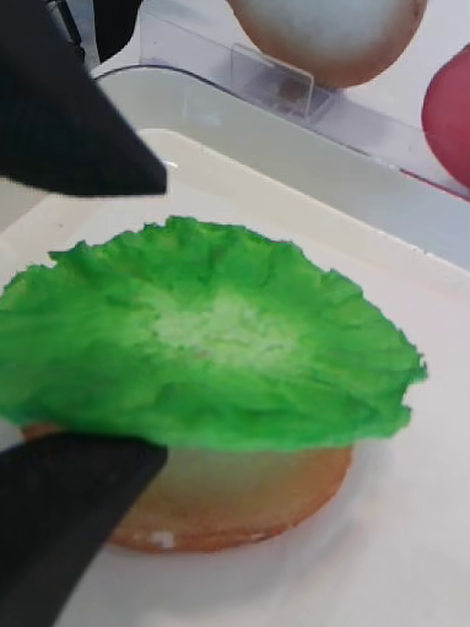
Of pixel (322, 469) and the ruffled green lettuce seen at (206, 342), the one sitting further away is pixel (322, 469).
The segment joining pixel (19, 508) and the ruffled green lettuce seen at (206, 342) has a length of 5.3cm.
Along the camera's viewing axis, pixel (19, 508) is 9.1cm out.
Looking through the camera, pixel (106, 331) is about 13.1cm away.
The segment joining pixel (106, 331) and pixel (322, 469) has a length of 7.7cm.
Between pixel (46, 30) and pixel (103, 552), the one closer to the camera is pixel (46, 30).
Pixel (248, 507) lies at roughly 16.2cm from the camera.
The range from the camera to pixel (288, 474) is 16.8cm.
